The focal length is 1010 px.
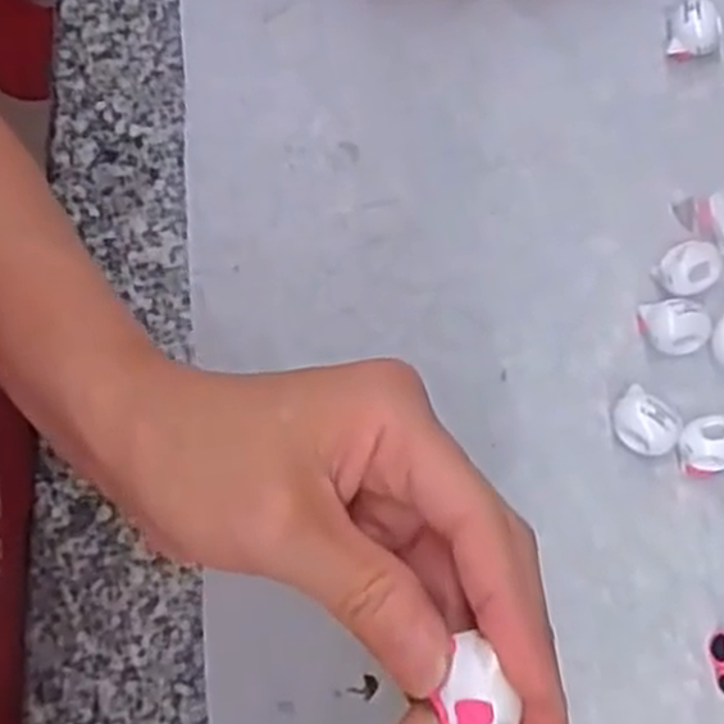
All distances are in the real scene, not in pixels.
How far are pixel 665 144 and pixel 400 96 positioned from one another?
0.384ft

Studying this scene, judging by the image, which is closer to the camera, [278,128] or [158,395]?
[158,395]

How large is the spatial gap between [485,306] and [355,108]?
103 millimetres

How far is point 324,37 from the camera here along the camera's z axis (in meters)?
0.438

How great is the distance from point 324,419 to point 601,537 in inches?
7.48

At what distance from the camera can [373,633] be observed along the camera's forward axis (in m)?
0.246

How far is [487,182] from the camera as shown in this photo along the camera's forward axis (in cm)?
42.9

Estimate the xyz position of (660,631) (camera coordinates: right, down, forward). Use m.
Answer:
(0.113, 0.101, 0.395)

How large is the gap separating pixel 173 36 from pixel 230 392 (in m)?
0.242

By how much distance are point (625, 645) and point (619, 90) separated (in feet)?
0.756

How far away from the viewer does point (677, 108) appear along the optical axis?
43.9cm

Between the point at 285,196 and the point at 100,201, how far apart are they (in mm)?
80

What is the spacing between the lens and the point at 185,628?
396mm

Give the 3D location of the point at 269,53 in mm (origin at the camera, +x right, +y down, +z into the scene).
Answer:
(-41, -137, 438)

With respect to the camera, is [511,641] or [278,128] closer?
[511,641]

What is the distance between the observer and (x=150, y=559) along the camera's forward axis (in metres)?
0.401

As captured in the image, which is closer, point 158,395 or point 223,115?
point 158,395

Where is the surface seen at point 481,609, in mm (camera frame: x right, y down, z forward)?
(27, 57, 240)

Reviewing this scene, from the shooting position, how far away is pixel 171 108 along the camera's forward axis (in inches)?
17.14

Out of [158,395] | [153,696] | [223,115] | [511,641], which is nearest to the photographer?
[511,641]

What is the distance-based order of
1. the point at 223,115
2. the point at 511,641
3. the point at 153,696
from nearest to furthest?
the point at 511,641 → the point at 153,696 → the point at 223,115

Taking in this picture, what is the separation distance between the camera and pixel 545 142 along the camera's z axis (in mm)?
433

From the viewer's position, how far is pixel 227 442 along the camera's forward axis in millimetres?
251
